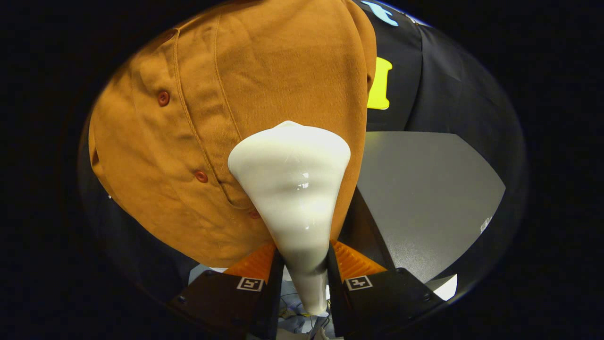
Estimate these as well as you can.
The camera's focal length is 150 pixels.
Estimate how far from the lens the spot at (292, 189) is.
0.113 m
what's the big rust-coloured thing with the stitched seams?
it's a piece of clothing, like a shirt or jacket.
Given point (355, 158) and point (314, 264), return the one closer to the camera.
point (314, 264)
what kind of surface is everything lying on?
it looks like a dark, mostly black surface.
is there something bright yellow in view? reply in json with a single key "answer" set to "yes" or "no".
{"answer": "yes"}
distance from camera to the rust-orange buttoned cotton garment at (212, 94)?
0.085 m
